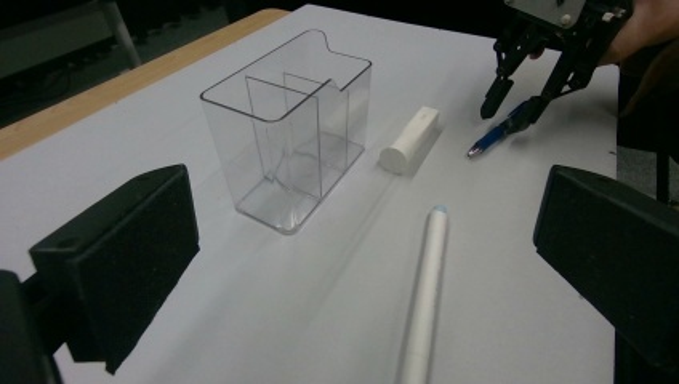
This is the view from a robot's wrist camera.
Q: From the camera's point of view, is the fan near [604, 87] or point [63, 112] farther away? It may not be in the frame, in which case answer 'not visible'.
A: not visible
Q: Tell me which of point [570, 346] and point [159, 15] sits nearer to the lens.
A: point [570, 346]
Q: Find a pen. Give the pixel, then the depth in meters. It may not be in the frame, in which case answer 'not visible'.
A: [492, 140], 0.33 m
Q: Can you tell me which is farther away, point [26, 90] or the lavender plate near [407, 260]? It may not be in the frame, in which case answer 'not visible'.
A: not visible
